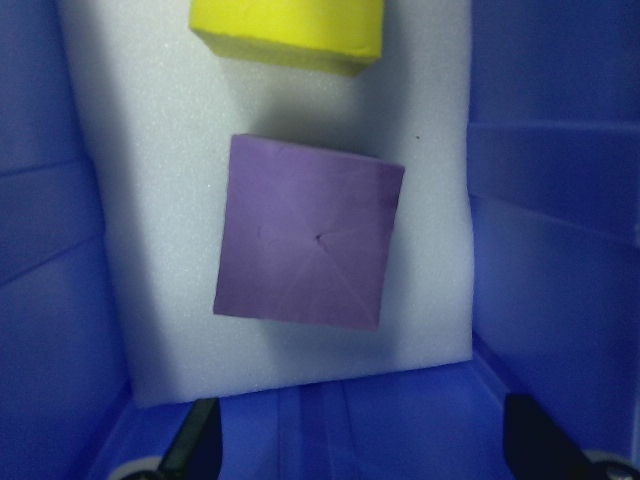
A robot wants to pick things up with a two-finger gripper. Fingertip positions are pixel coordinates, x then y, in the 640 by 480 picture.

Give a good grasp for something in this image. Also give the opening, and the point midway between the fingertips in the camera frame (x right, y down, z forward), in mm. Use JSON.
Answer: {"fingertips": [[203, 209], [401, 237]], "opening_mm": 80, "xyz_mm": [-8, -7, 186]}

